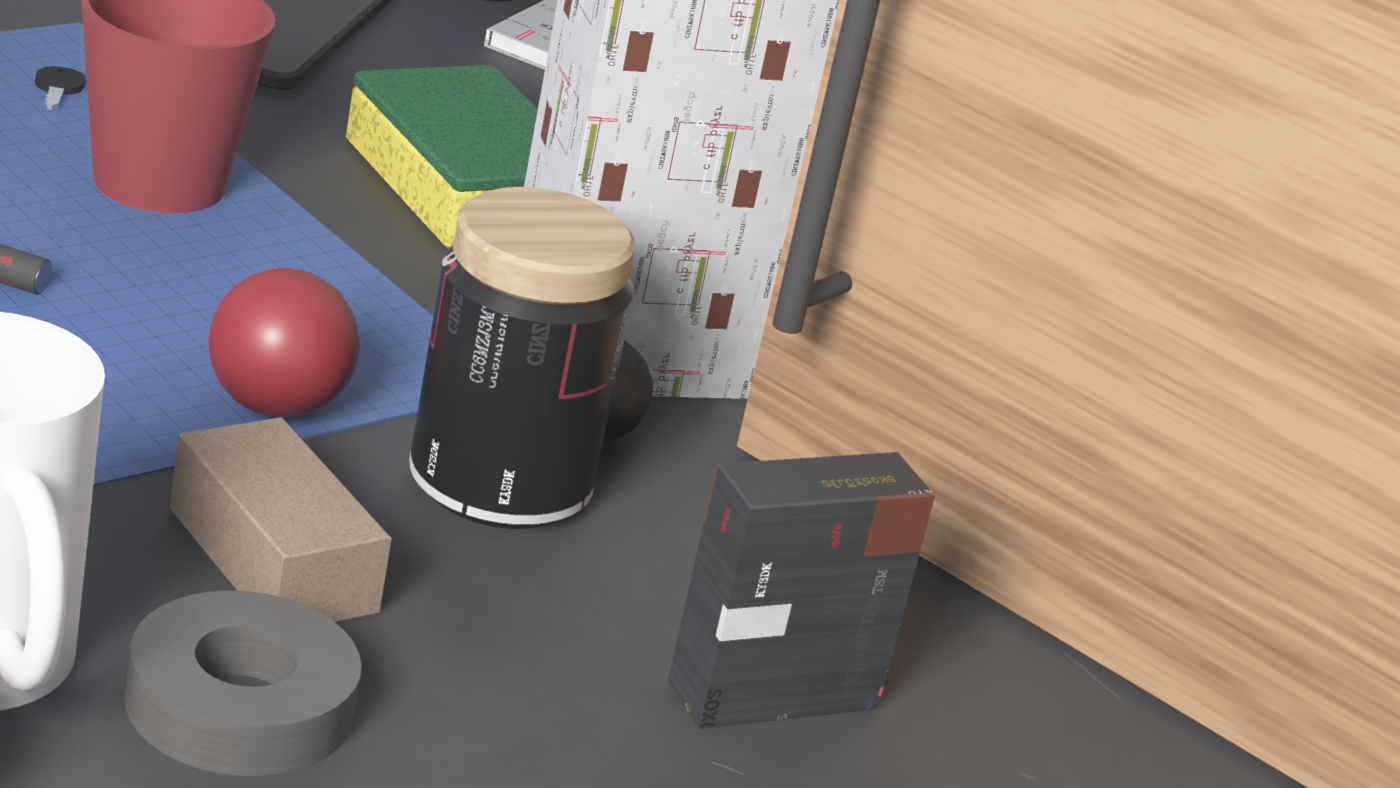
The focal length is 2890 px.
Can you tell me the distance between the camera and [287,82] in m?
1.302

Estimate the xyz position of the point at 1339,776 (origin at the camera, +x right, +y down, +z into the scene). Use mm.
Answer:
(213, 128, 963)

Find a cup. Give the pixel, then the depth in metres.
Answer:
[170, 95], 1.142 metres

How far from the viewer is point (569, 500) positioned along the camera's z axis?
1.021 metres

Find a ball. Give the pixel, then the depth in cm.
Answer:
(284,343), 102.1 cm

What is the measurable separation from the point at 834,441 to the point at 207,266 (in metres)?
0.266

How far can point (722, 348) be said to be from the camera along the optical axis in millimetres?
1120

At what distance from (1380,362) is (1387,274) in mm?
29

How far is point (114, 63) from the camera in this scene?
1.140 metres

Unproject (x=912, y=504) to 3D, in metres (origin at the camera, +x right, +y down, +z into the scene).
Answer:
(0.068, 0.035, 0.924)

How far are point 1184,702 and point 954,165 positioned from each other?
0.202 metres

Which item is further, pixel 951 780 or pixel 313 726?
pixel 951 780

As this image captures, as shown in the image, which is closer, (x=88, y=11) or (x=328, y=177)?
(x=88, y=11)

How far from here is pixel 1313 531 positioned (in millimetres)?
944

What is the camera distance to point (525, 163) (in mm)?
1208

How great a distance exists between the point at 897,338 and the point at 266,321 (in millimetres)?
225

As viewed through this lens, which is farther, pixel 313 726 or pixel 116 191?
pixel 116 191

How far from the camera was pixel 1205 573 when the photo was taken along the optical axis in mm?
975

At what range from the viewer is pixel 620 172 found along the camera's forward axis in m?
1.067
